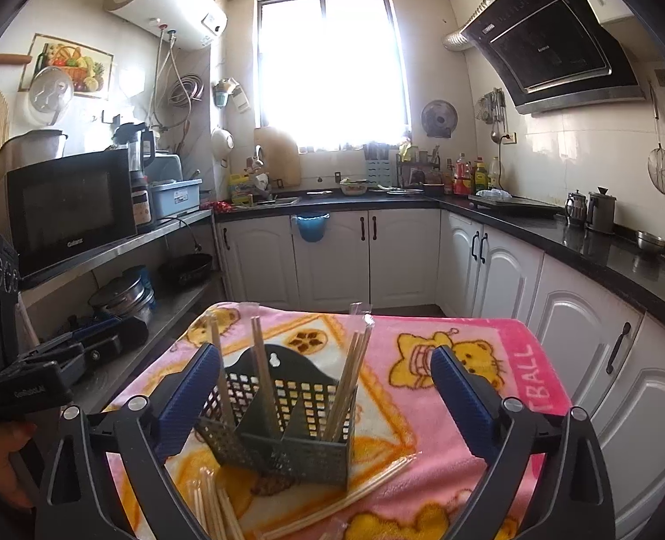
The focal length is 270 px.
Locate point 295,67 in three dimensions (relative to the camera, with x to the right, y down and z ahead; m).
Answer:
(-0.278, -1.591, 1.668)

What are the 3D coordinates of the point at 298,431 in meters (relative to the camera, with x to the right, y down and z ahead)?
(-0.036, 0.180, 0.260)

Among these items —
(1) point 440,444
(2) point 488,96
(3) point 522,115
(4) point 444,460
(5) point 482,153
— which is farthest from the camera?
(5) point 482,153

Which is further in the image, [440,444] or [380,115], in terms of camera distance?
[380,115]

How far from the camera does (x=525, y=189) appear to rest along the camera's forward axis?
1.26 m

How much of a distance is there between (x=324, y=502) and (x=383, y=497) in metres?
0.07

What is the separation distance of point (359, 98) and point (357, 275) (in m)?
1.35

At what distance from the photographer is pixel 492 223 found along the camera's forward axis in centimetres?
86.9

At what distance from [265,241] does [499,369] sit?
1292 mm

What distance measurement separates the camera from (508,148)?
1.35 m

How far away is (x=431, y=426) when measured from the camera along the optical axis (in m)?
0.31

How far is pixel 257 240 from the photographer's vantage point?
144.9 cm

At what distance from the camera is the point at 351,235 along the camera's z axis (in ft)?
4.73

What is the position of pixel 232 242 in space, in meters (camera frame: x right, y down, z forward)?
(-0.565, -0.157, 1.452)

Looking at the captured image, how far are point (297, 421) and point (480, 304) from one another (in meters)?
1.03

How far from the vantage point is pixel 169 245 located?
1464 mm

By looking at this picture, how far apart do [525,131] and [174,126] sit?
84.69 inches

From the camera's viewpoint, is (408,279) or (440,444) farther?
(408,279)

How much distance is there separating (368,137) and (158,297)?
1.73 meters

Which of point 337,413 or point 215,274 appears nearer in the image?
point 337,413

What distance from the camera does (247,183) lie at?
1724mm

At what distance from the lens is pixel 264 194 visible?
1678 millimetres

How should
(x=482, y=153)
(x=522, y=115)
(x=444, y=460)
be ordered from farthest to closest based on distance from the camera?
(x=482, y=153) → (x=522, y=115) → (x=444, y=460)
